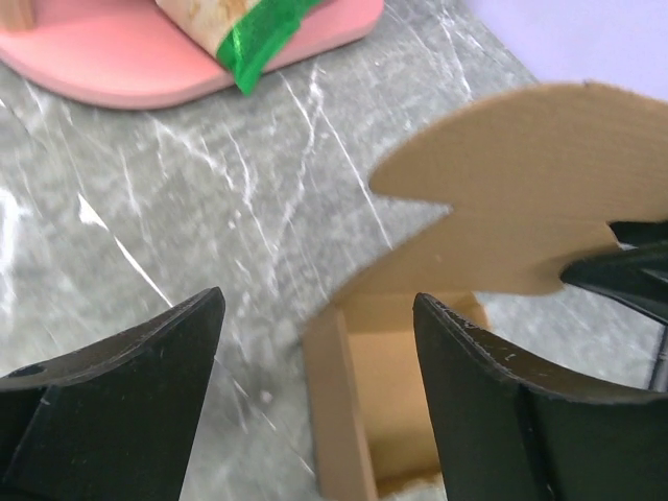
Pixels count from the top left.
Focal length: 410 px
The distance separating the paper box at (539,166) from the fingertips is 8.8 cm.
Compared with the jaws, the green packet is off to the left.
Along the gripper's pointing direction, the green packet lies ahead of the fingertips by 22.7 cm.
